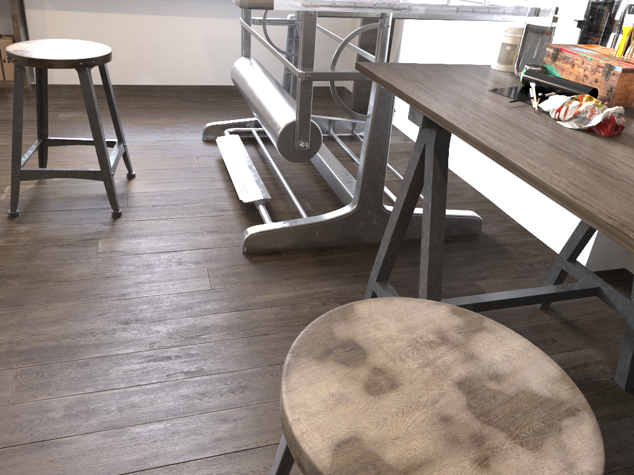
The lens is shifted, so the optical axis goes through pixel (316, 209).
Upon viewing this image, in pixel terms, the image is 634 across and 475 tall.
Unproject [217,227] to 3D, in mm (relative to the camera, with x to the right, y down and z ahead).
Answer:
(-336, 64, 1856)

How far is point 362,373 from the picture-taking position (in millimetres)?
563

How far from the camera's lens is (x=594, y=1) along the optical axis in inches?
47.9

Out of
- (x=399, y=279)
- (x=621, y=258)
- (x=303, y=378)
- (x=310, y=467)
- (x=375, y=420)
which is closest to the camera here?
(x=310, y=467)

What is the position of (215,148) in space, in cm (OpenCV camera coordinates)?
(-46, -27, 250)

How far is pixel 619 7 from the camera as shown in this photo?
1.21 m

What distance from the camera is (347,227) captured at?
1795 mm

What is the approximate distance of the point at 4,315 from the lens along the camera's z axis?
1370 mm

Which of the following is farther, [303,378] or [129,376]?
[129,376]

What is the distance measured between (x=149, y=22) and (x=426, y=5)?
2248 millimetres

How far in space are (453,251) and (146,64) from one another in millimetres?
2312

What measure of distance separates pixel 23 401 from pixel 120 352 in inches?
8.6

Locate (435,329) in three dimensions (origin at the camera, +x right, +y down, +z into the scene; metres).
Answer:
(0.14, 0.14, 0.64)

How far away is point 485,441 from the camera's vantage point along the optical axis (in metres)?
0.50

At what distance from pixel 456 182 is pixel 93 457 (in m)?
1.80

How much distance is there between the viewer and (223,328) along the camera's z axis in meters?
1.40

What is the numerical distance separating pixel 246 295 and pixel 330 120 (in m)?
1.44

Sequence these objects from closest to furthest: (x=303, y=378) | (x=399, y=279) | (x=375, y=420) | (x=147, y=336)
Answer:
(x=375, y=420) < (x=303, y=378) < (x=147, y=336) < (x=399, y=279)

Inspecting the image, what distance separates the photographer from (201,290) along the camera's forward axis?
1.53 meters

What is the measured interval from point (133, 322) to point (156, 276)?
0.68 feet

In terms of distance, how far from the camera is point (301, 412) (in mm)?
511

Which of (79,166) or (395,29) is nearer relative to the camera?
(79,166)

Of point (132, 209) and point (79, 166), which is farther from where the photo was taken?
point (79, 166)
